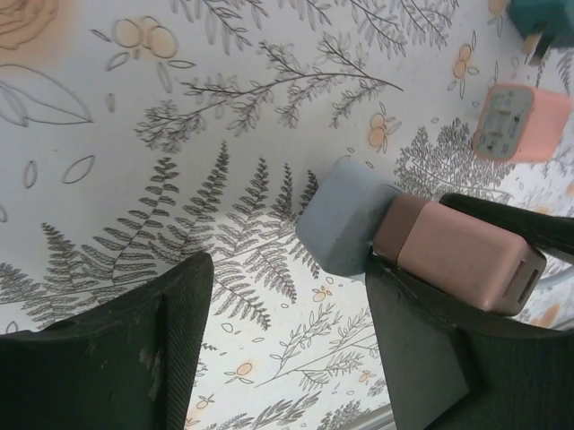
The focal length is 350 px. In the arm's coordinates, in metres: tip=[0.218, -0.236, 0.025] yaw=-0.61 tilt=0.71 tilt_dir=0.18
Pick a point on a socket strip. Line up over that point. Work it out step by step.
Socket strip: pixel (513, 124)
Where the gripper would land: (265, 242)
Error right in the picture ≈ 0.140 m
Error up in the picture ≈ 0.047 m
Picture right, in the arm's axes = (cos(yaw), sin(yaw)) = (cos(-0.61), sin(-0.61)) = (0.820, -0.573)
Picture up, in the arm's axes = (-sin(yaw), cos(yaw)) = (0.573, 0.820)
Move = error right × picture right + error up × picture up = 0.140 × (0.820, -0.573) + 0.047 × (0.573, 0.820) = (0.142, -0.042) m
New position = tip + move = (0.218, -0.236) + (0.142, -0.042) = (0.360, -0.278) m
Distance to move = √(0.142² + (-0.042)²) = 0.148 m
Lined up to begin with (within 0.02 m)? 0.148 ≥ 0.02, so no
